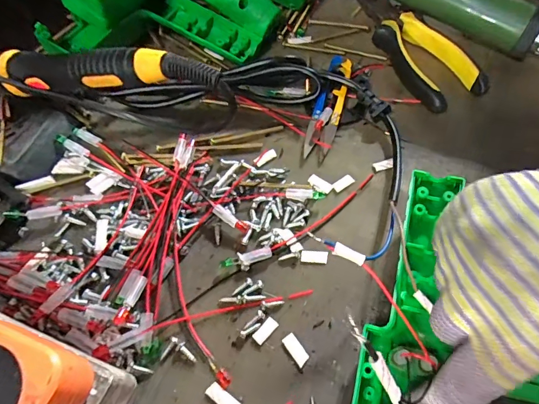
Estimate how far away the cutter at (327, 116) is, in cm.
31.9
